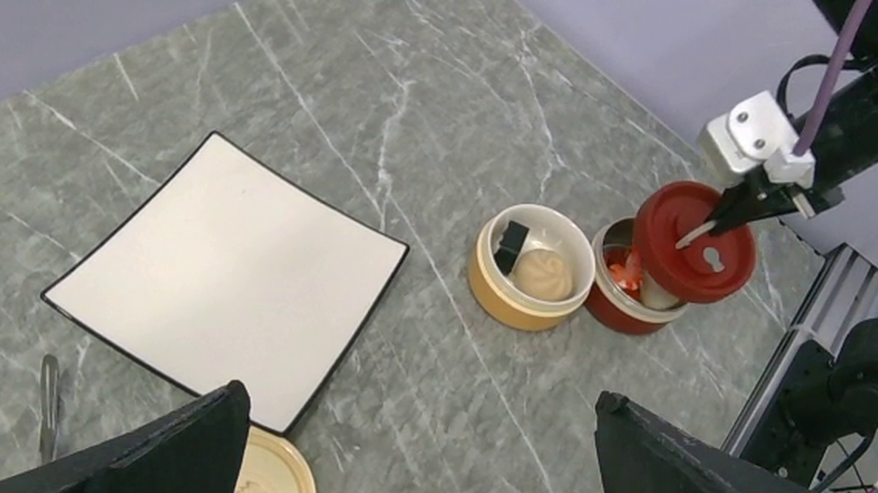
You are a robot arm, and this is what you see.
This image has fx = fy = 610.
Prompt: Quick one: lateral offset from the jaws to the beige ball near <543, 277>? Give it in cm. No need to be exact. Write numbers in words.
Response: nine centimetres right

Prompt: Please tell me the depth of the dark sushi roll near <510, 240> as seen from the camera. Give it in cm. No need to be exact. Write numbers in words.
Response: fifty-six centimetres

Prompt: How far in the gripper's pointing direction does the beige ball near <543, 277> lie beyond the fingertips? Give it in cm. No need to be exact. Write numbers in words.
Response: thirty-two centimetres

